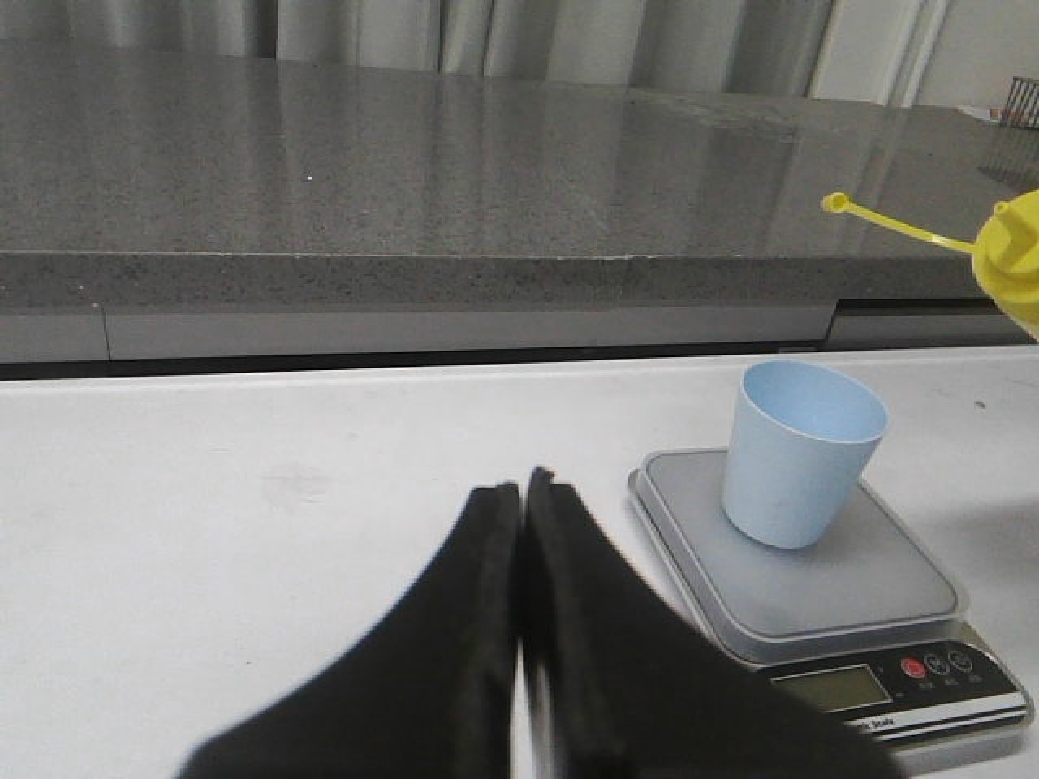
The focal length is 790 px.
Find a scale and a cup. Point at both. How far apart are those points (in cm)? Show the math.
Scale: pixel (849, 620), depth ≈ 40.1 cm
Cup: pixel (776, 503), depth ≈ 41.7 cm
Offset in the image plane ≈ 6.3 cm
Depth offset = 41.7 - 40.1 = 1.6 cm
Distance = √(offset in the image plane² + depth offset²) = √(6.3² + 1.6²) = 6.5 cm
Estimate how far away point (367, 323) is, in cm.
60.2
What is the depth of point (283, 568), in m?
0.43
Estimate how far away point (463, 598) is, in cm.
8.5
